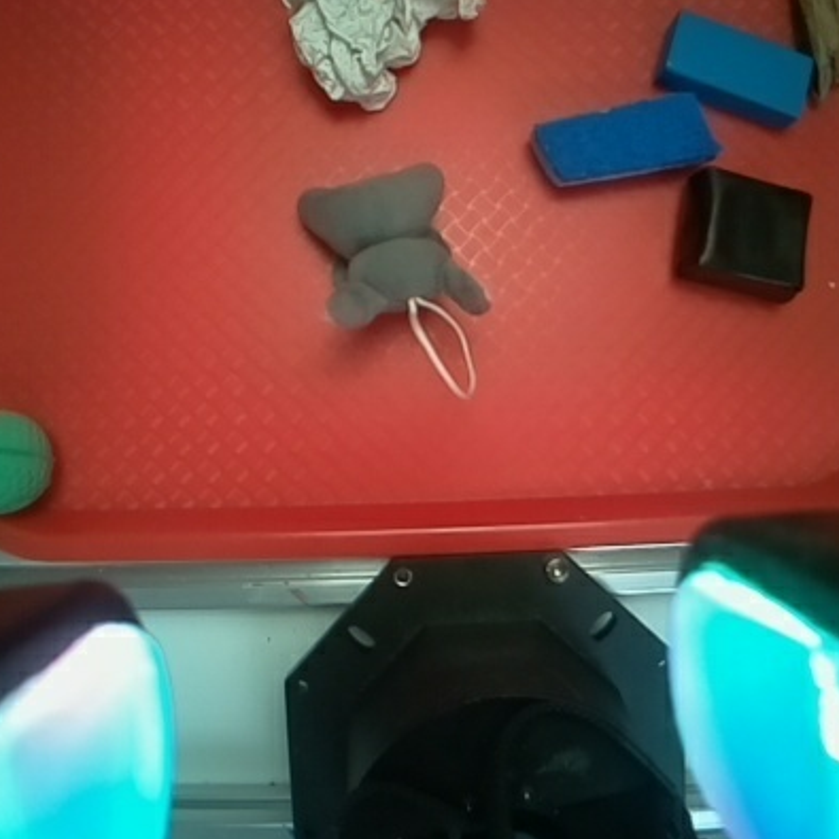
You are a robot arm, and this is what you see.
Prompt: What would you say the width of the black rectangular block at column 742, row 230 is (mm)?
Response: Roughly 49 mm.

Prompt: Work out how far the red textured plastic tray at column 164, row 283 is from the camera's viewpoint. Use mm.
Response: Roughly 276 mm.

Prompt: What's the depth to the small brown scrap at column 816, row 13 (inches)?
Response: Roughly 10.9 in.

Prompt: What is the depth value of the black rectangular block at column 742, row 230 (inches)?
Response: Roughly 10.3 in.

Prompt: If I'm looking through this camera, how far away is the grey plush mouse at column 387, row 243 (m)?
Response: Roughly 0.253 m.

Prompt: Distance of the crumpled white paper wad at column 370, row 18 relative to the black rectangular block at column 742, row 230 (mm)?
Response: Roughly 168 mm.

